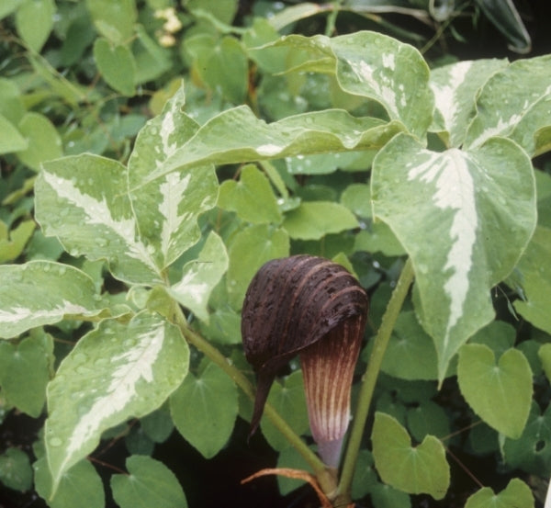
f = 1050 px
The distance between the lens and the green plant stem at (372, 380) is 54.8 cm.
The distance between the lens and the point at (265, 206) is 63.1 cm.
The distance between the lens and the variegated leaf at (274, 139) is 47.6 cm.
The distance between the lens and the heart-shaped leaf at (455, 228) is 43.1 cm.
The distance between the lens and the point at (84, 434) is 44.4 cm.
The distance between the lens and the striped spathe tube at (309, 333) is 49.7 cm.
